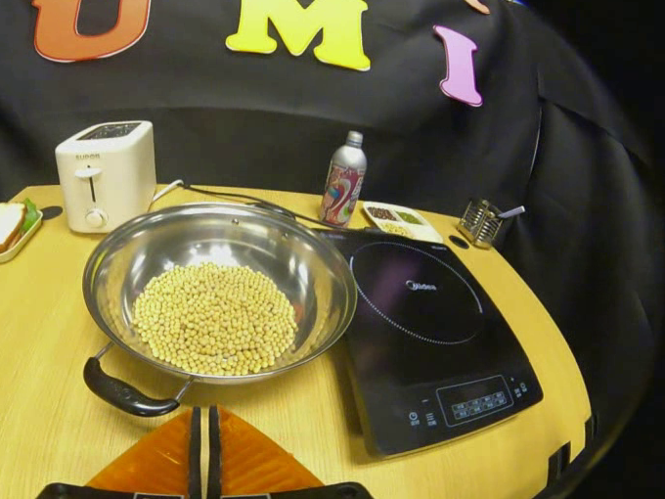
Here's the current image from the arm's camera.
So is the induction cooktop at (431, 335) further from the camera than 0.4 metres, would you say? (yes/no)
No.
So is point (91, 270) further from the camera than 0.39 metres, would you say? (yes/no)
No.
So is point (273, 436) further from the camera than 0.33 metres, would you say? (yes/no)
No.
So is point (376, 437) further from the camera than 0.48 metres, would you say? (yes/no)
No.
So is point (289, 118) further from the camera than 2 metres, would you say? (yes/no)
No.
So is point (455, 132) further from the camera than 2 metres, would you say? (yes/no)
No.
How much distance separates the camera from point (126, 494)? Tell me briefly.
The depth is 0.045 metres.
